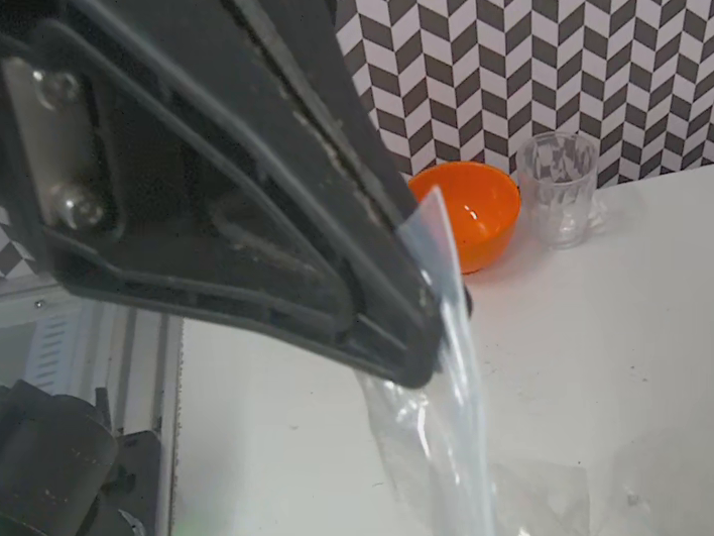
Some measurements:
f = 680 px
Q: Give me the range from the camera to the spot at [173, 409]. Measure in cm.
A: 55.5
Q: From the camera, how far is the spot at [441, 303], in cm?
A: 9.9
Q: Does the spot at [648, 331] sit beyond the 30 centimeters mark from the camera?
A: Yes.
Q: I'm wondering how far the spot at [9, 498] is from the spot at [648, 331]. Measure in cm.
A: 47.0
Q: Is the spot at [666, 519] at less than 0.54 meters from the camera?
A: Yes.
